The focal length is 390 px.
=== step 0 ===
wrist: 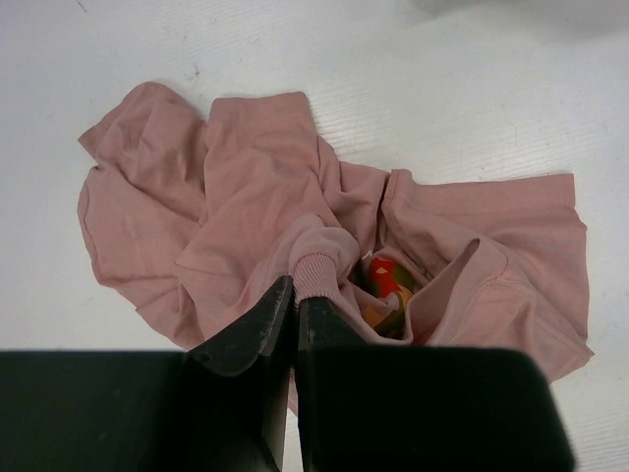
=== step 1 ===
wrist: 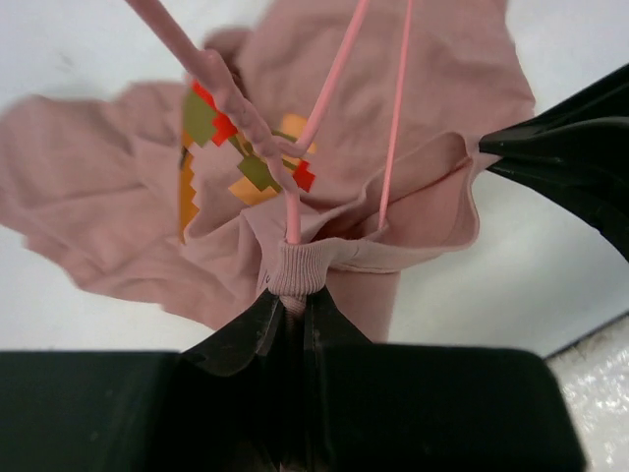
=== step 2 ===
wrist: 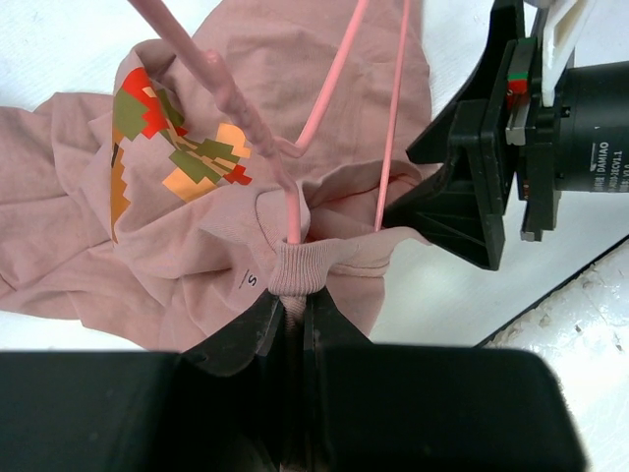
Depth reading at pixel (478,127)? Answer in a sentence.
The depth is 14.3 centimeters.
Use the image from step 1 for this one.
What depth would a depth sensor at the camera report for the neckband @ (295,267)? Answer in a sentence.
I'd estimate 12.1 centimeters.
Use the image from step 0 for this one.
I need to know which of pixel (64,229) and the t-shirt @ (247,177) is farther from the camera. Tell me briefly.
pixel (64,229)
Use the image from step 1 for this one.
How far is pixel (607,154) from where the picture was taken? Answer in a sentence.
Pixel (607,154) sits about 13.9 centimeters away.
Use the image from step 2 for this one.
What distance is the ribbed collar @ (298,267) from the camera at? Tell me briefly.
About 12.2 centimeters from the camera.
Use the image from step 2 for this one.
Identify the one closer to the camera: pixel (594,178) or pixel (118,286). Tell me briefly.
Closer: pixel (594,178)
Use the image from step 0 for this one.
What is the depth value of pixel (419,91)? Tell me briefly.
Looks like 32.2 centimeters.
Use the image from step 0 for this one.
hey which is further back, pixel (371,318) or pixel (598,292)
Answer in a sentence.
Pixel (598,292) is deeper.
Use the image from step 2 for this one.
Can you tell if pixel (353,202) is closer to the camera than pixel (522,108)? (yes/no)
No.
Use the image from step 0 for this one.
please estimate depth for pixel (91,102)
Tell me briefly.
Estimated at 35.8 centimeters.
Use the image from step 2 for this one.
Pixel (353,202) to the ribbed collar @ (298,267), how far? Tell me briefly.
Close to 15.5 centimeters.
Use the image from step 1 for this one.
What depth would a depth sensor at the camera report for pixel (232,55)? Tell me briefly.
About 28.1 centimeters from the camera.
